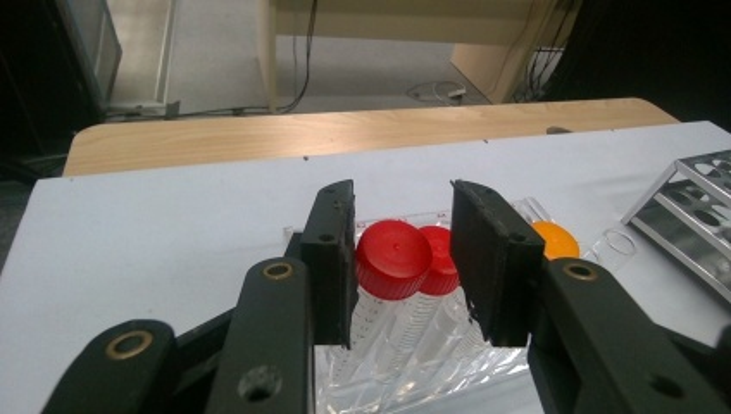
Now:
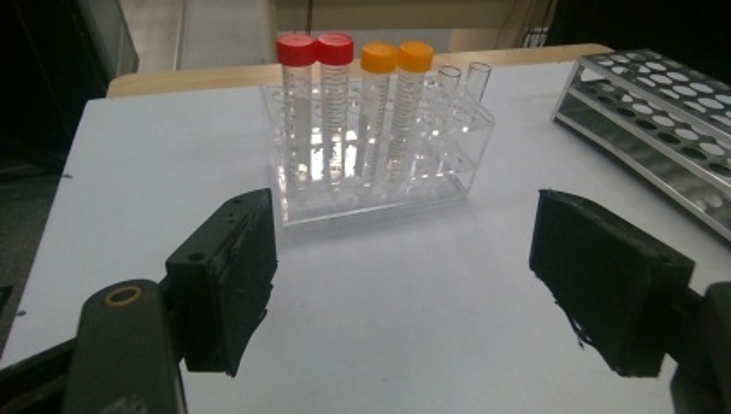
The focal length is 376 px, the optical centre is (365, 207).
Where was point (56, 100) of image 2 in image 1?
[21, 101]
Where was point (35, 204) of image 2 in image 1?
out of view
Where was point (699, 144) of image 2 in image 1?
out of view
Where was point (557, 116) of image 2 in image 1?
[632, 220]
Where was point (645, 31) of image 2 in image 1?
[666, 69]
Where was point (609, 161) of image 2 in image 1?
[703, 292]
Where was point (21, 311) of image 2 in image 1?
out of view
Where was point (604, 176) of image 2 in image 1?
[704, 321]
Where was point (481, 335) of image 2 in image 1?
out of view
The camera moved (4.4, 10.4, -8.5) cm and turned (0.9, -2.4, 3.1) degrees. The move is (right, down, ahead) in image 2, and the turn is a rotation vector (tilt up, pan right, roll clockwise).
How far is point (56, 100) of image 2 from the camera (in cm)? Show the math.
Same point in image 1: (21, 101)
Lens distortion: small
With the camera's turn undone = (21, 101) rotated by (-0.9, 2.4, -3.1) degrees = (45, 129)
Parallax in y = 129 − 100 = 29 px
Pixels from centre = 129 − 207 = -78 px
Depth = (focal length × move down − pixels from centre × move ahead) ÷ parallax = (376 × 10.4 − (-78) × (-8.5)) ÷ 29 = (3910.4 − 663) ÷ 29 = 3247.4 ÷ 29 = 112.0 cm
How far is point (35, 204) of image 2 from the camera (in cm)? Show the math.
Same point in image 1: out of view, so can't triangulate
Estimated depth ≈ 117.8 cm
